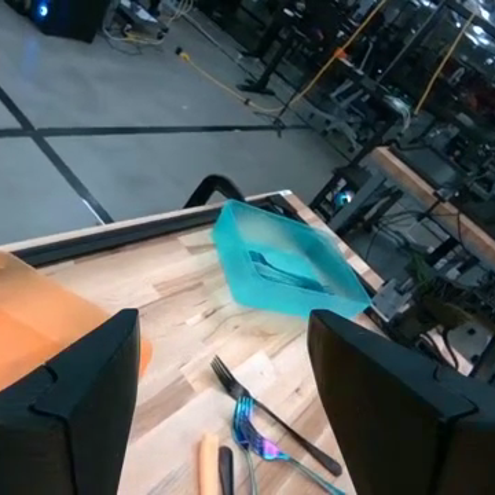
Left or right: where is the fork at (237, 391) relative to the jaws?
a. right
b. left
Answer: a. right
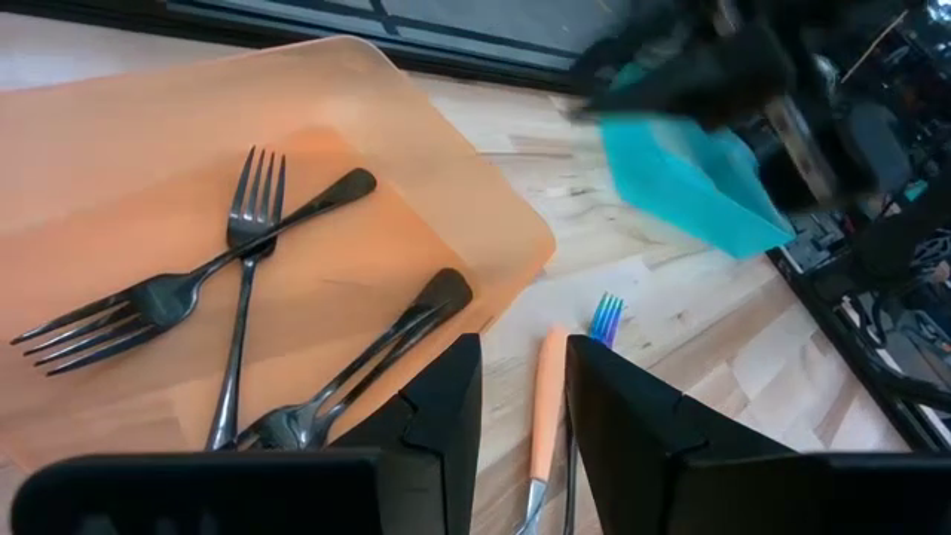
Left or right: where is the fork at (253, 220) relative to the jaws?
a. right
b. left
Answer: b. left
